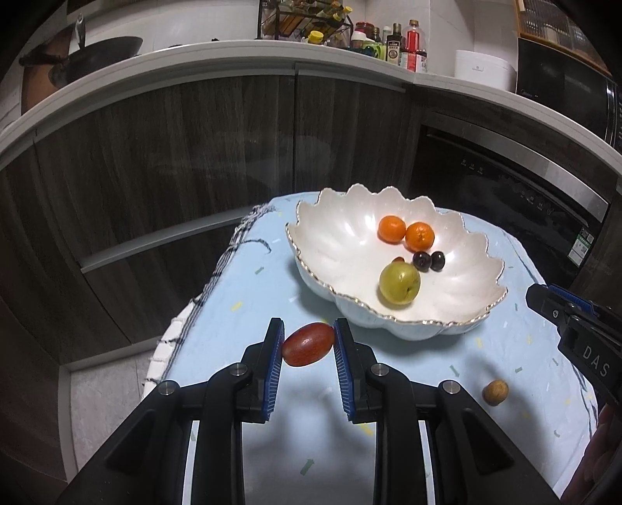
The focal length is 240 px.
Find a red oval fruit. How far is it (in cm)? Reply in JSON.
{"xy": [308, 343], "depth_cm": 10.3}
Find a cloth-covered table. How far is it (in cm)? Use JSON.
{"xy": [218, 341], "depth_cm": 22.1}
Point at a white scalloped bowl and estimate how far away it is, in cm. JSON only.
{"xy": [334, 249], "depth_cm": 33.6}
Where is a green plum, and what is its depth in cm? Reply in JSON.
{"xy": [399, 284], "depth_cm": 23.9}
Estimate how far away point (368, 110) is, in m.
0.529
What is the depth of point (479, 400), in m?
0.165
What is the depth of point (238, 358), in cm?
21.0
